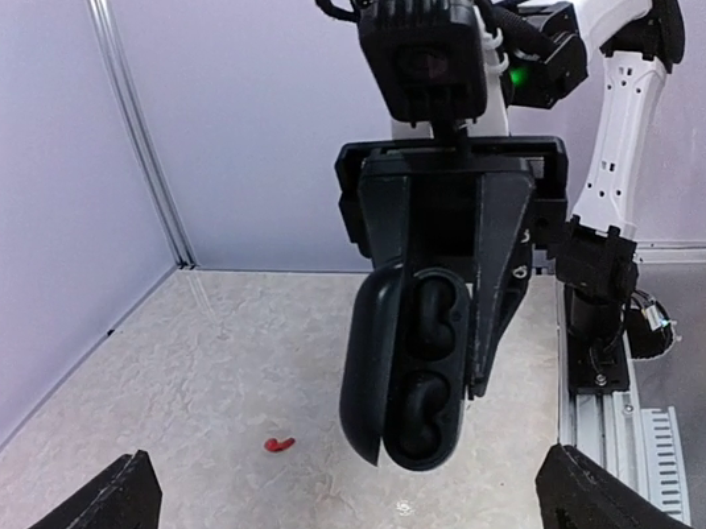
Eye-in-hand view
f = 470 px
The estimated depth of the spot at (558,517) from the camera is 3.5 inches.
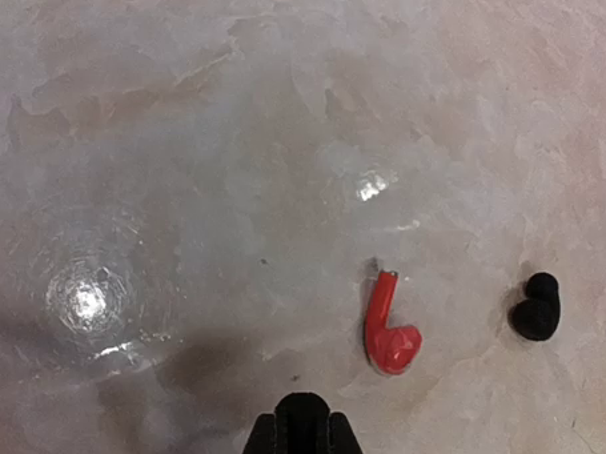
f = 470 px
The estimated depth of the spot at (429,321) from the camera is 6.1 inches.
